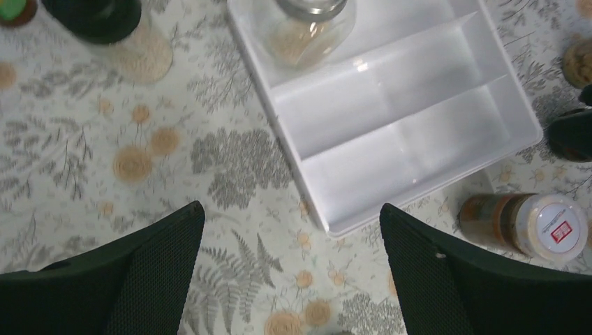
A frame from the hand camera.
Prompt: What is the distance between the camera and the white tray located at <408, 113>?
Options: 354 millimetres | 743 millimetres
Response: 354 millimetres

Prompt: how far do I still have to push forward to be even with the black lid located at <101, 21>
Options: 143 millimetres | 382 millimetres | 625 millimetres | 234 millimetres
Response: 143 millimetres

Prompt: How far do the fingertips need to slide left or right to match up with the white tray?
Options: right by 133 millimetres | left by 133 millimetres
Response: right by 133 millimetres

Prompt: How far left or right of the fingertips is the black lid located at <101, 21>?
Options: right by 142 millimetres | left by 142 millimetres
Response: left by 142 millimetres

